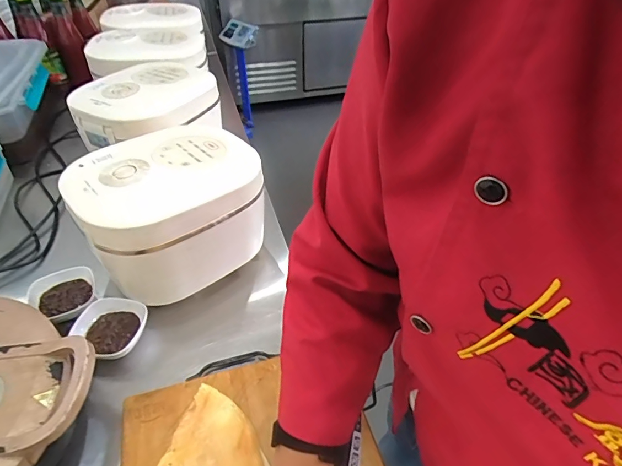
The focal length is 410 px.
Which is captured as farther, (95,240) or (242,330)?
(242,330)

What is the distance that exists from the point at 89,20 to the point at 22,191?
95.5 cm

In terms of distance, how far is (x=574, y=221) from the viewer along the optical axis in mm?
155

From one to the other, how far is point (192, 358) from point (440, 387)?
0.45 m

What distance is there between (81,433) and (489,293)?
1.854 ft

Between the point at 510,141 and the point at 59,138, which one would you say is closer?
the point at 510,141

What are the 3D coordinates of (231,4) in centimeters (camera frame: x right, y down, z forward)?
(-47.0, -136.0, 244.9)

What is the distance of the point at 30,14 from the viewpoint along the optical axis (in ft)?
3.90

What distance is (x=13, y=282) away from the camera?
740 millimetres

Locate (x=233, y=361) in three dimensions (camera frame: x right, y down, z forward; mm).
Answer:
(-112, 186, 599)

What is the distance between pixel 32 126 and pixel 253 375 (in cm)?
88.4

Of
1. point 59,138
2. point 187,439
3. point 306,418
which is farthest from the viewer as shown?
point 59,138

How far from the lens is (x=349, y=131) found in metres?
0.29

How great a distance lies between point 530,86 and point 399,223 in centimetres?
10.7

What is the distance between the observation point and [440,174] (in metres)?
0.21

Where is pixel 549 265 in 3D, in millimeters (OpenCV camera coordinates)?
(98, 13, 170)

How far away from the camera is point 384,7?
0.21m

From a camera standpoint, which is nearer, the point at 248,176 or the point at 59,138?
the point at 248,176

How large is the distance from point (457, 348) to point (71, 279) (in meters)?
0.69

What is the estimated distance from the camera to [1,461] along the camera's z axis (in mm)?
416

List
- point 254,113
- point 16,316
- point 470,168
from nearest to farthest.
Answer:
point 470,168 → point 16,316 → point 254,113

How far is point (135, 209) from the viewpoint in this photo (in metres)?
0.55

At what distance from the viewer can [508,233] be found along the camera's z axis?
184mm
